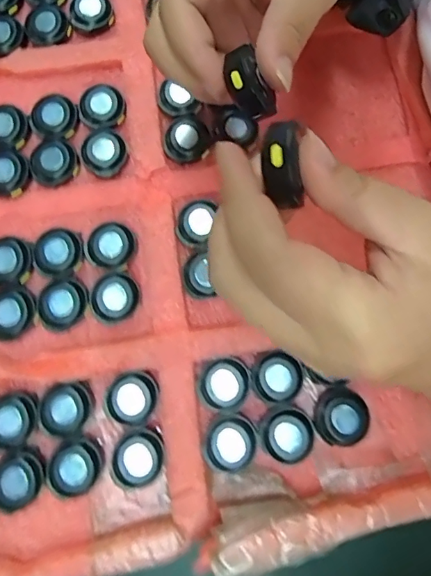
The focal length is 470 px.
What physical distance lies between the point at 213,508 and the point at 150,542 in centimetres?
3.7

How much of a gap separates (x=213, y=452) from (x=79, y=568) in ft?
0.290

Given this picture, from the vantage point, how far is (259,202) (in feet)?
0.478

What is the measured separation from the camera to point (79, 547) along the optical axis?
11.29 inches

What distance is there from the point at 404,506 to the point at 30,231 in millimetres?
264

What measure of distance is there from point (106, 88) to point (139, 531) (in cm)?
25.6

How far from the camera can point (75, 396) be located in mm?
283

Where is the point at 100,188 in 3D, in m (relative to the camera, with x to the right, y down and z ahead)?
(-0.073, -0.065, 0.292)

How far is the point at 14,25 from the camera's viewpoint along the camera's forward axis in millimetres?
285

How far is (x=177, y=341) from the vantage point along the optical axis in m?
0.285

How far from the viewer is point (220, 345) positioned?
283 millimetres

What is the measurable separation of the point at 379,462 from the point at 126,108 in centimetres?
25.7

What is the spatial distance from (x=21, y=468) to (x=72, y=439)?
0.097ft

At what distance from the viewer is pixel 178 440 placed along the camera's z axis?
0.938ft

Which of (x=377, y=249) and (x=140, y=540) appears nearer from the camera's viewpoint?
(x=377, y=249)

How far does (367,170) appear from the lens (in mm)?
300

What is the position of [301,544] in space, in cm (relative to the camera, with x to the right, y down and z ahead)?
(4.4, 12.5, 27.3)

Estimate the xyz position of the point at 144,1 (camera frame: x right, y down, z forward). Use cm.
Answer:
(-4.8, -19.7, 29.0)

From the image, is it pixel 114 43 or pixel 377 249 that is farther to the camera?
pixel 114 43

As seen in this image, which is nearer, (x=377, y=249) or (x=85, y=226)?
(x=377, y=249)

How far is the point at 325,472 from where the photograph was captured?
0.289m
